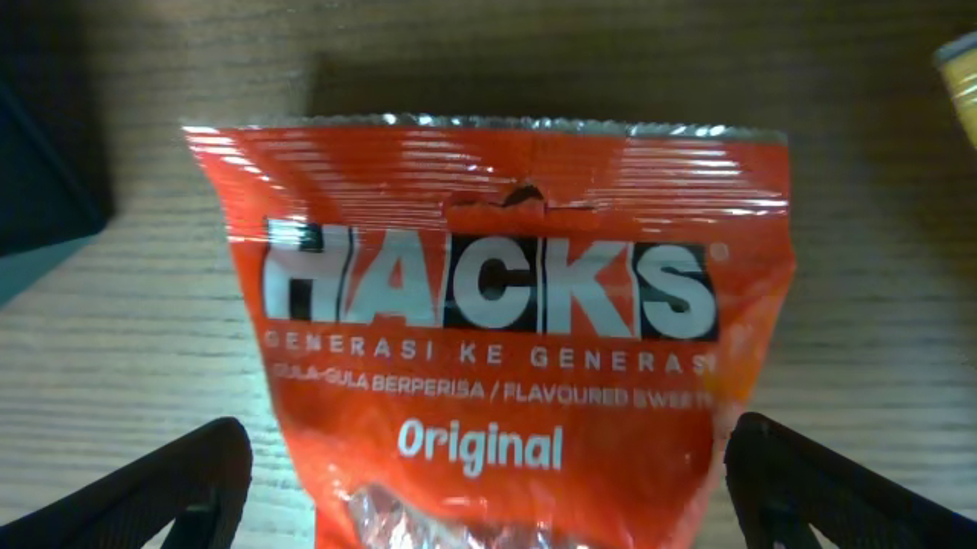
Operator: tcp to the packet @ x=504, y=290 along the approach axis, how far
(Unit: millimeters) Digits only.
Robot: 7
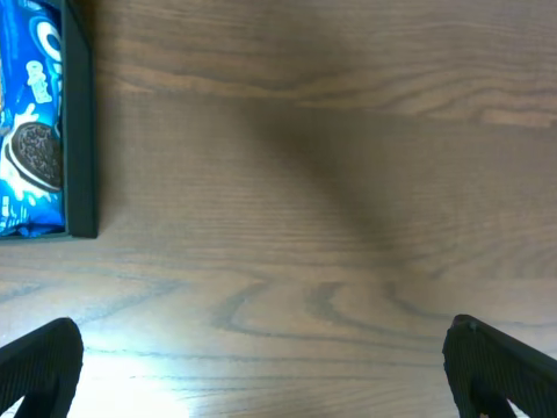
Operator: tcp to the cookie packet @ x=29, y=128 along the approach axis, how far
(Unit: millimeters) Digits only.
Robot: 169
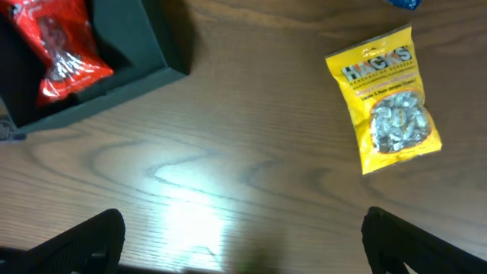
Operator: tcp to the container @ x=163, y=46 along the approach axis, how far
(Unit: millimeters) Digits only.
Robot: 228
